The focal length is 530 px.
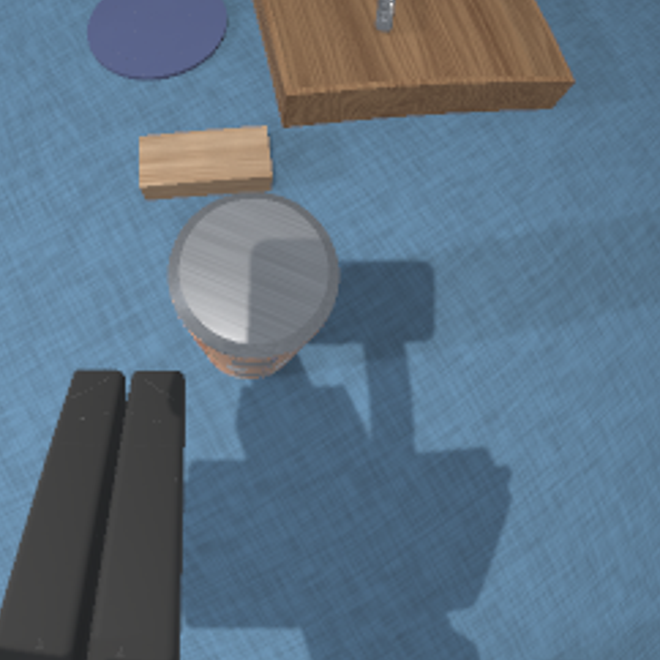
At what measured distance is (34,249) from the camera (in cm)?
27.4

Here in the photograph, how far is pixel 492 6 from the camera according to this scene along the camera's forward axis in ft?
1.143

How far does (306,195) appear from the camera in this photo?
0.304 metres

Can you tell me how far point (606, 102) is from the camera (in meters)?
0.355

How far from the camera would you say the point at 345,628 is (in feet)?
0.898

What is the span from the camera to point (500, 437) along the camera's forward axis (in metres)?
0.302

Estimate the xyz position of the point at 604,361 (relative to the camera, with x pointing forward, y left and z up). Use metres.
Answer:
(0.321, -0.181, -0.023)

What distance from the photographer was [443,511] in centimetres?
29.1

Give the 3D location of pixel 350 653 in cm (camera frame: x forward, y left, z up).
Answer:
(27.2, -2.3, -18.4)

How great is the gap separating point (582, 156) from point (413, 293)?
6.69 inches

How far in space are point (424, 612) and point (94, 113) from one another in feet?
1.193

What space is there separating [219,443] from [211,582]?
7.9 cm

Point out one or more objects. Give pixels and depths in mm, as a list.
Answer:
- can (252, 282): 156 mm
- tray (435, 9): 339 mm
- block (205, 162): 276 mm
- coaster (156, 25): 303 mm

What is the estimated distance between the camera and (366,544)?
28.2 cm
